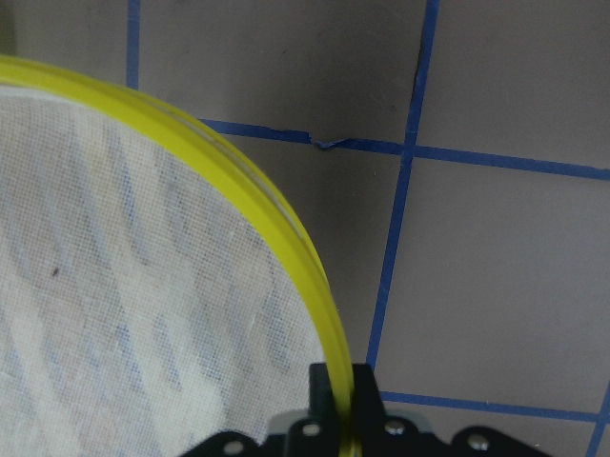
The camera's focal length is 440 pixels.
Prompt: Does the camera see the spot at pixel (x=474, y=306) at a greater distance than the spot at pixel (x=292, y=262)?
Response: yes

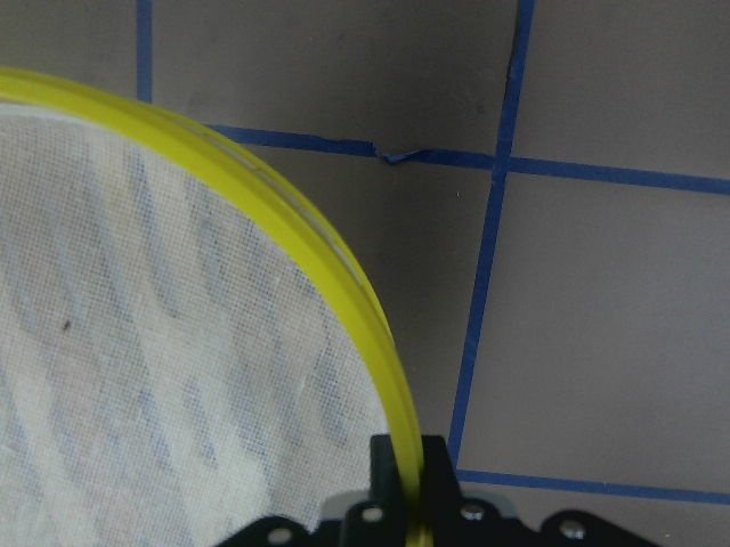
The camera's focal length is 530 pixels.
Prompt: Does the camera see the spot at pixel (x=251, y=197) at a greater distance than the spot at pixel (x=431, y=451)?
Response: no

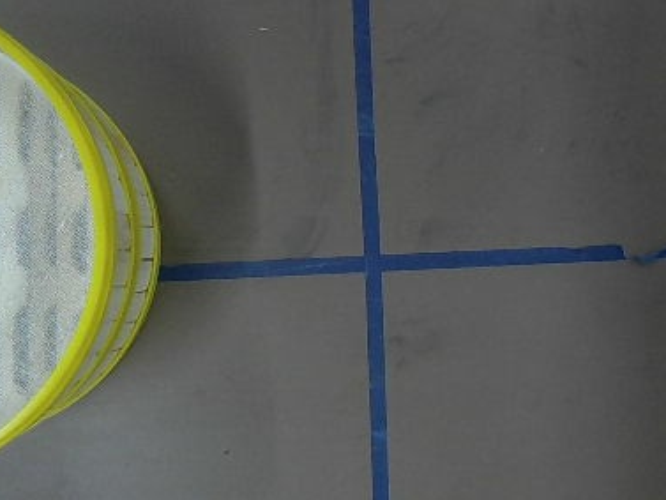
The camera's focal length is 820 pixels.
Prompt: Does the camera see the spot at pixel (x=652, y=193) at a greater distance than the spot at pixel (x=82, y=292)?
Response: yes

